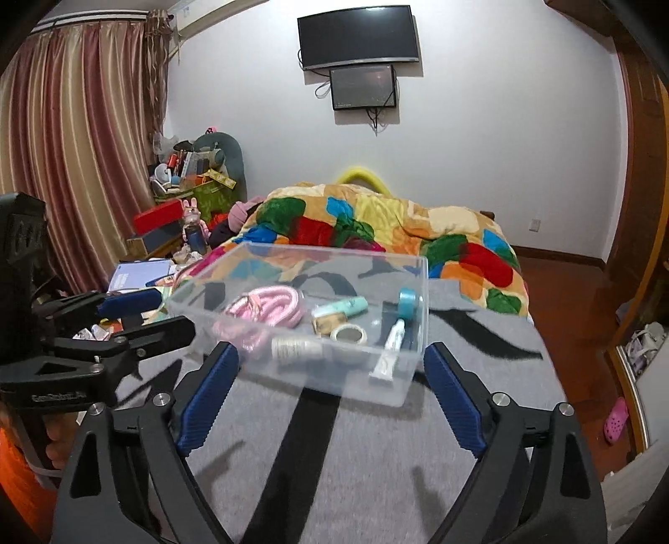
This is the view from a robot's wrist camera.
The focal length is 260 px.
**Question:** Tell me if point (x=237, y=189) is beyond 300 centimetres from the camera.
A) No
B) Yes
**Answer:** A

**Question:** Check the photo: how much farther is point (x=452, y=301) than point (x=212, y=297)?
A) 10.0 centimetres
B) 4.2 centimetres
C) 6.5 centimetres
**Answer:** C

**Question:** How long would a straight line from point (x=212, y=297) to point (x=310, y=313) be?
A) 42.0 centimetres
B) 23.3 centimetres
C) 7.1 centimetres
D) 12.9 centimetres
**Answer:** D

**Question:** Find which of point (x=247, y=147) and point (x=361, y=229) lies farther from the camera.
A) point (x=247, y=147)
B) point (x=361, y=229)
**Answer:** A

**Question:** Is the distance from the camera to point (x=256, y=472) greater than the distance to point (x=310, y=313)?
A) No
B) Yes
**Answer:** A

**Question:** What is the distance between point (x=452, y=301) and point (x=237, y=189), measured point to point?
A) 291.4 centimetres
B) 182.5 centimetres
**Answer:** B

